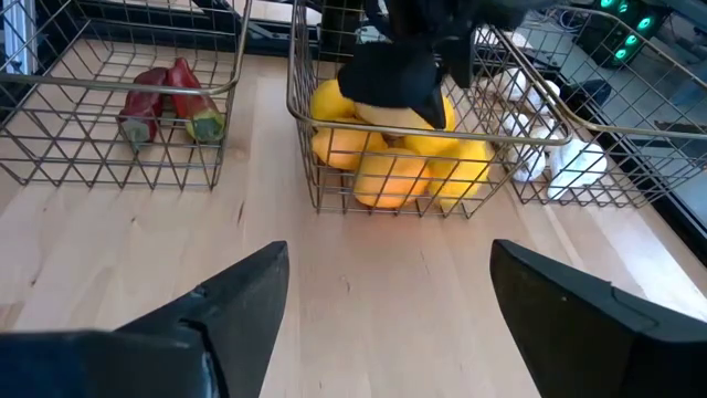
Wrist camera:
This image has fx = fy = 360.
the red chili pepper at <194, 106> distance from fingertips:
0.316 m.
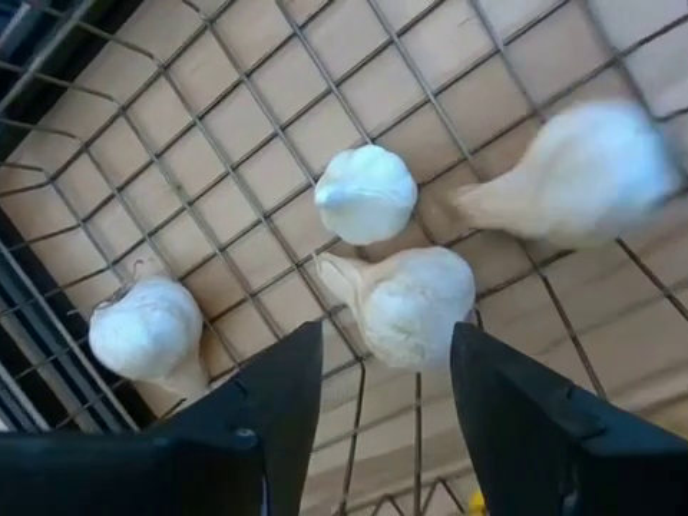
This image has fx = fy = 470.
the whitish garlic bulb at <146, 327> distance from fingertips:
0.122 m.
